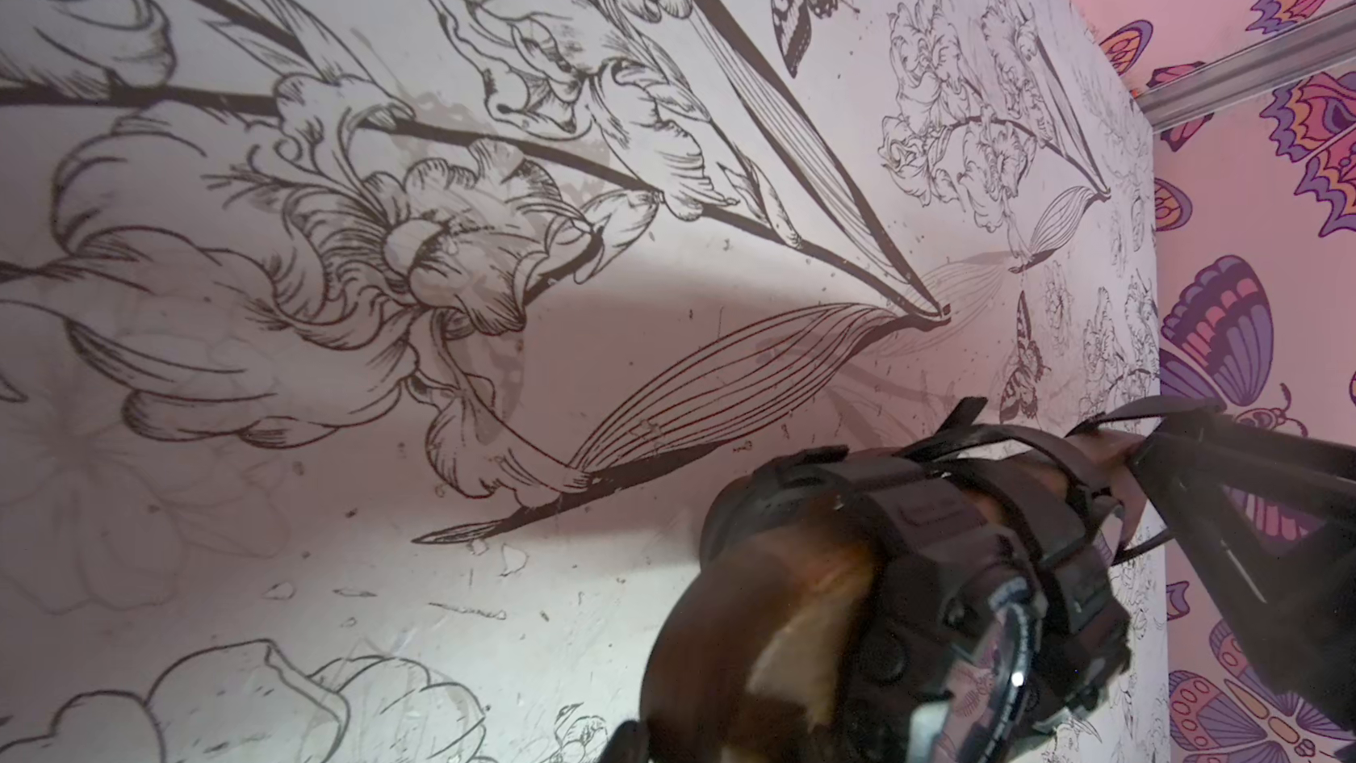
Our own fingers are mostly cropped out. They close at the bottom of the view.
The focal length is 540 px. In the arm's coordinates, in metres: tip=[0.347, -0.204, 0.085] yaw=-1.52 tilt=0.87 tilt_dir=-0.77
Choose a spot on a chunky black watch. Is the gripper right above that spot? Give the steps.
Chunky black watch: at (971, 668)
Spot straight below the gripper: (730, 755)
Error right in the image: about 0.031 m
Error up in the image: about 0.013 m
Image right, in the arm's axes = (cos(yaw), sin(yaw)) = (cos(-1.52), sin(-1.52)) = (0.051, -0.999)
Image up, in the arm's axes = (-sin(yaw), cos(yaw)) = (0.999, 0.051)
Move = error right * image right + error up * image up = 0.031 * (0.051, -0.999) + 0.013 * (0.999, 0.051) = (0.015, -0.030) m
Target = tip + move = (0.347, -0.204) + (0.015, -0.030) = (0.362, -0.234) m
Length of the move = sqrt(0.015^2 + (-0.030)^2) = 0.034 m
Lined up (within 0.02 m)? 0.034 >= 0.02, so no
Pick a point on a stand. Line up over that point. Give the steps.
Stand: at (737, 693)
Spot straight below the gripper: (730, 755)
Error right in the image: about -0.008 m
Error up in the image: about 0.014 m
Image right, in the arm's axes = (cos(yaw), sin(yaw)) = (cos(-1.52), sin(-1.52)) = (0.051, -0.999)
Image up, in the arm's axes = (-sin(yaw), cos(yaw)) = (0.999, 0.051)
Move = error right * image right + error up * image up = -0.008 * (0.051, -0.999) + 0.014 * (0.999, 0.051) = (0.014, 0.009) m
Target = tip + move = (0.347, -0.204) + (0.014, 0.009) = (0.361, -0.195) m
Length of the move = sqrt(0.014^2 + 0.009^2) = 0.017 m
Lined up already (within 0.02 m)? 0.017 < 0.02, so yes
